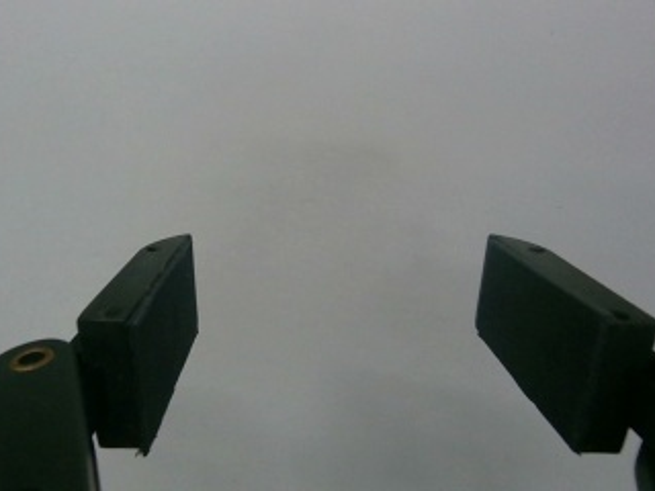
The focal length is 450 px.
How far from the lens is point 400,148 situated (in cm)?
20.7

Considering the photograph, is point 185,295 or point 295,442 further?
point 295,442

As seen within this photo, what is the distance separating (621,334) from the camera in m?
0.07

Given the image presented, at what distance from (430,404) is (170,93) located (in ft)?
0.65

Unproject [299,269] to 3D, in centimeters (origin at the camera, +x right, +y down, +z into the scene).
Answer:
(-1.1, 1.0, 18.0)

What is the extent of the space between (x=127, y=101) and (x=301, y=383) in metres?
0.18

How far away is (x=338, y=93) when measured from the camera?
8.89 inches

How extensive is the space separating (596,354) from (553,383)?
12 millimetres

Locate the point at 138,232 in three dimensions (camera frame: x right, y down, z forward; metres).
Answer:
(-0.084, -0.006, 0.192)

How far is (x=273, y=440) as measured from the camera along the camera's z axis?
0.15 meters

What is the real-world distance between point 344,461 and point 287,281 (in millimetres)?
68

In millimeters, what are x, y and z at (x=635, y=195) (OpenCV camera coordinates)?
(126, -21, 190)

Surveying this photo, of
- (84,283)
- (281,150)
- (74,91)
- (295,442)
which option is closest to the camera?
(295,442)

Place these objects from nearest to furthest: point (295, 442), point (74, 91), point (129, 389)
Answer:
point (129, 389), point (295, 442), point (74, 91)

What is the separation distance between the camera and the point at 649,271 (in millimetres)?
174

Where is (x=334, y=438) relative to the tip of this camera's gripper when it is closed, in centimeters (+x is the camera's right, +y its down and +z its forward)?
(0.1, 5.8, 3.6)

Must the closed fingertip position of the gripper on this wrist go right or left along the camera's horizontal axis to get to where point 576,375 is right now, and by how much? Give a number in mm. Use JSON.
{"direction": "right", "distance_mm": 38}

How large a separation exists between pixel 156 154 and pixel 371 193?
107 millimetres

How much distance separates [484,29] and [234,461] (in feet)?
0.79

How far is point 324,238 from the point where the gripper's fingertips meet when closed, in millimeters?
74

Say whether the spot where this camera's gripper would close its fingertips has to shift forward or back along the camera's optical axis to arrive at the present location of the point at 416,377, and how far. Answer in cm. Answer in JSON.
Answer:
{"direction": "forward", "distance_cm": 4.5}

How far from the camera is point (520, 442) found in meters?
0.15

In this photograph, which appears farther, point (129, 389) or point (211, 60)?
point (211, 60)

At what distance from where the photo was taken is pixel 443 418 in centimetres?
15.1

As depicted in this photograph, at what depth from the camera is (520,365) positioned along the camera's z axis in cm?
8.8

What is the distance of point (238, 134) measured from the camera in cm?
21.7

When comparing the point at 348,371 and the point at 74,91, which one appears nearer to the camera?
the point at 348,371
